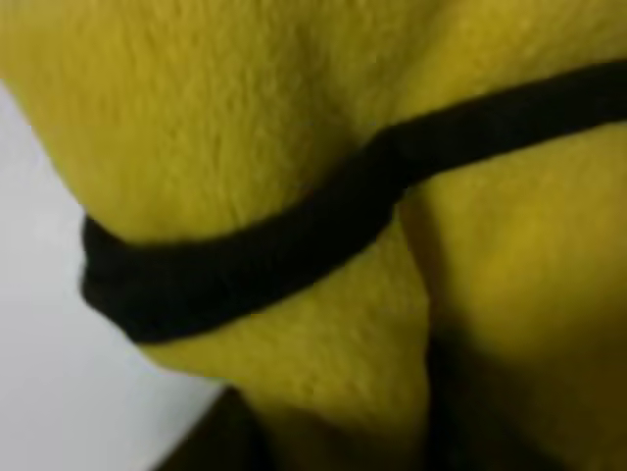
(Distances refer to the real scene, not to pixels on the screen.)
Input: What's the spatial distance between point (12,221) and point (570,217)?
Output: 11.2 cm
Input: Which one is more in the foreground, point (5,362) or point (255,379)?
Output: point (255,379)
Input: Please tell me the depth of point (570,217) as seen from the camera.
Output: 9.9 cm
